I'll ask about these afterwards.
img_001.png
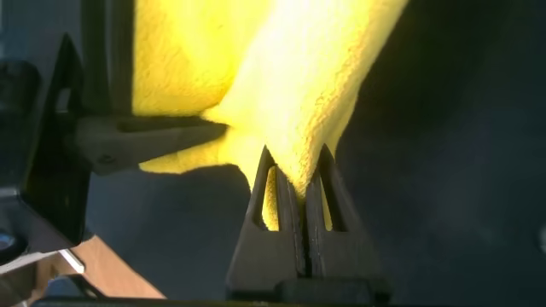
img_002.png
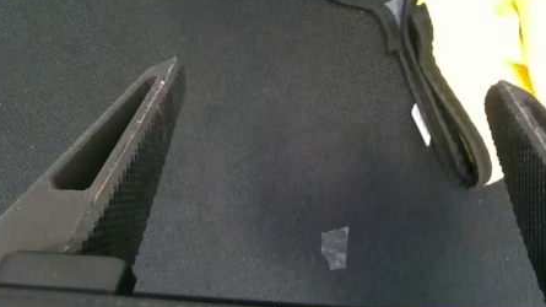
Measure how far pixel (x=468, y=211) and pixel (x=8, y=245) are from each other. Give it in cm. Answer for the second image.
25.8 cm
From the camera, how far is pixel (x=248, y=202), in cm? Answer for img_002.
24.8 cm
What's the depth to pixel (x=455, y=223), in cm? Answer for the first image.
17.4 cm
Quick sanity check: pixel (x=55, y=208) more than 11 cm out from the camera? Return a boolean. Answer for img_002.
false
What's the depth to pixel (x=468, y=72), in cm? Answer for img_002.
24.2 cm
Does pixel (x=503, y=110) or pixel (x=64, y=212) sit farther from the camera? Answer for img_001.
pixel (x=503, y=110)
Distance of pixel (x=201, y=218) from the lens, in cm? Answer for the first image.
27.7 cm
